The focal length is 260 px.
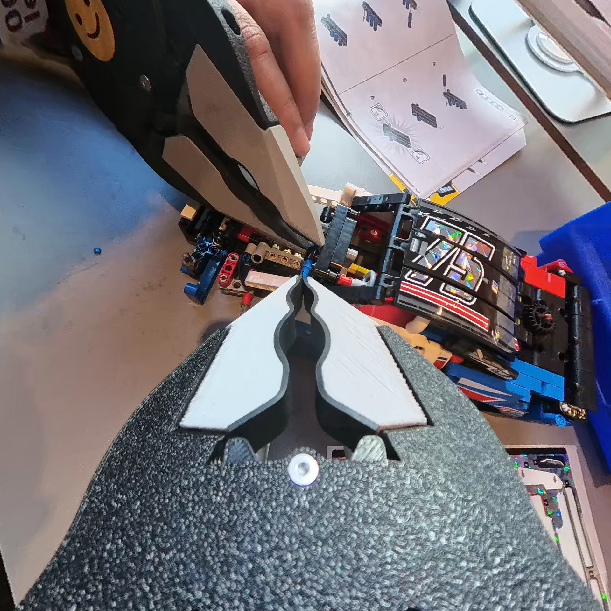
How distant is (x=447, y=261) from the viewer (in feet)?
0.48

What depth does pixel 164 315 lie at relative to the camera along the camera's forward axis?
0.18 metres

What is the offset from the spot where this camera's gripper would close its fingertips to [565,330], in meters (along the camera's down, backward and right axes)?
(0.031, -0.021, 0.177)

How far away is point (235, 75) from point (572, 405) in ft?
0.85

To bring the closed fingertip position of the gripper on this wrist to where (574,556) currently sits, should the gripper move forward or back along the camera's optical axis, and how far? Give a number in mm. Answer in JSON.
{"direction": "forward", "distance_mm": 27}

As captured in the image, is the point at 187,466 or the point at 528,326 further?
the point at 528,326

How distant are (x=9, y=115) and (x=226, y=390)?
11.83 inches

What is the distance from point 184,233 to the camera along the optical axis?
0.18 meters

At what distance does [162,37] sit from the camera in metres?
0.11

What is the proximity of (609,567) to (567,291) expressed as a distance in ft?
0.65

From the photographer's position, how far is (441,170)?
0.26m

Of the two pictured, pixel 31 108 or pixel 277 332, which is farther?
pixel 31 108

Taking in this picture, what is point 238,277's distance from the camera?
17.5cm

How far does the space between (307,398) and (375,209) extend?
13.6 cm

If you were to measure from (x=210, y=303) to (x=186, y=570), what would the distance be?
163 millimetres

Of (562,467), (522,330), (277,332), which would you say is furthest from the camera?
(562,467)

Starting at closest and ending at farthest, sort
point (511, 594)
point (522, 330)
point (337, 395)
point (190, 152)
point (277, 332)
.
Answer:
point (511, 594), point (337, 395), point (277, 332), point (190, 152), point (522, 330)

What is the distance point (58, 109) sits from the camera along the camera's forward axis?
0.687ft

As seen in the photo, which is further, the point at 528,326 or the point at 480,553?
the point at 528,326

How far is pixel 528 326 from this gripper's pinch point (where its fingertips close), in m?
0.15

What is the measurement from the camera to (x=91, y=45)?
4.81 inches

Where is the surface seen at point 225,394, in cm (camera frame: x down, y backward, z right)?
(2.5, -7.1, -2.2)

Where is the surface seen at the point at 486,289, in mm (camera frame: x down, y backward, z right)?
(-9, -150, 106)

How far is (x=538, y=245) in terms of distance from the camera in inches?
10.09

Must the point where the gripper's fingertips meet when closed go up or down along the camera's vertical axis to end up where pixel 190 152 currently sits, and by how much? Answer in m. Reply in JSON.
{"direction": "up", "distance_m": 0.070}

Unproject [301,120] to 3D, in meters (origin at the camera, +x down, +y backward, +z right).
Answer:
(-0.108, -0.149, -0.002)

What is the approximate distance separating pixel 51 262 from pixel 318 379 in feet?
0.70
